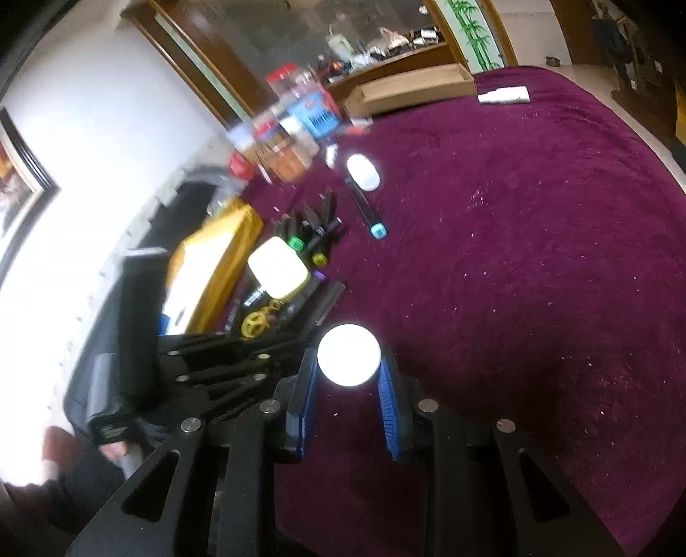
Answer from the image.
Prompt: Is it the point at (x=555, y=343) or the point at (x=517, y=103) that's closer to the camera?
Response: point at (x=555, y=343)

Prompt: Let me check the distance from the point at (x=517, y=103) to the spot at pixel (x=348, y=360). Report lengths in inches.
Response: 19.2

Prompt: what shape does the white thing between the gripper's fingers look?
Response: it looks round, like a circle.

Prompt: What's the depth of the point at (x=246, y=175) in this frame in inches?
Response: 46.3

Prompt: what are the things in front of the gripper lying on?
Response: a dark purple velvety cloth

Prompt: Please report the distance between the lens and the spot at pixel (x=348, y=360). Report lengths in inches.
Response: 4.6

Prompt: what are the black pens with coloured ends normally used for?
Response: writing or drawing

